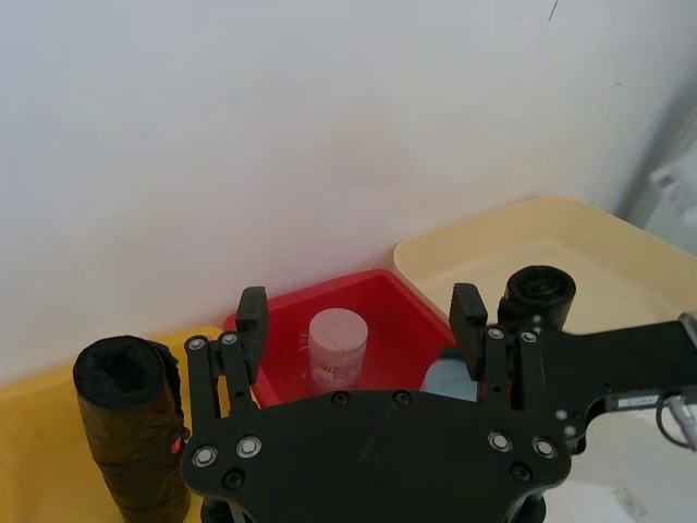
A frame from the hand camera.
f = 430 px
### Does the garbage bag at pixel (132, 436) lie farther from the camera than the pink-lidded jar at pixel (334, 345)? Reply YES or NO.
NO

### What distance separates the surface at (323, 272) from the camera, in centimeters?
45 centimeters

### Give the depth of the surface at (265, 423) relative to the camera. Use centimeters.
11 centimeters

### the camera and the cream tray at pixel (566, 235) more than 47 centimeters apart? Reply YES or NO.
YES

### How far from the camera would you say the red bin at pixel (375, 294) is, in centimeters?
47 centimeters

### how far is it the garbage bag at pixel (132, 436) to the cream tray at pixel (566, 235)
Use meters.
0.66 meters

